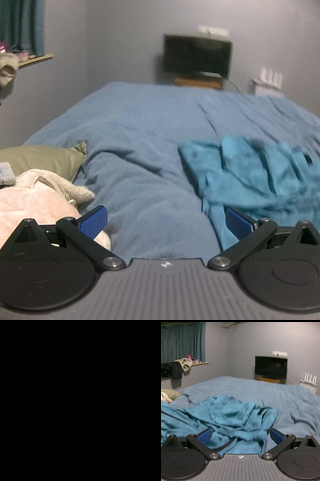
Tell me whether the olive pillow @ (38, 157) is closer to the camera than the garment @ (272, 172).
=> yes
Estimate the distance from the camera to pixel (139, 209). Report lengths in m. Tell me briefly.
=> The camera is separated from pixel (139, 209) by 0.312 m.
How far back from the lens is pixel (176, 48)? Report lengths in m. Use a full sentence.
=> From where the picture was taken, pixel (176, 48) is about 1.693 m away.
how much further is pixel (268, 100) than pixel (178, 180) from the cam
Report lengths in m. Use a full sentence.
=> From the camera, pixel (268, 100) is more distant than pixel (178, 180) by 0.636 m.
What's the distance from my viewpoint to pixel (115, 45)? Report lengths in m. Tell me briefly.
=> Along the camera's viewing axis, pixel (115, 45) is 1.873 m out.
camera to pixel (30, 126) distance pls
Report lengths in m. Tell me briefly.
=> The image puts pixel (30, 126) at a depth of 1.407 m.
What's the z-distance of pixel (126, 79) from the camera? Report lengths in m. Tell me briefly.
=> The camera is separated from pixel (126, 79) by 2.101 m.
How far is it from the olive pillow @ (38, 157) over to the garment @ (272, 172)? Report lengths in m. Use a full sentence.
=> Between the olive pillow @ (38, 157) and the garment @ (272, 172), the distance is 0.677 m.
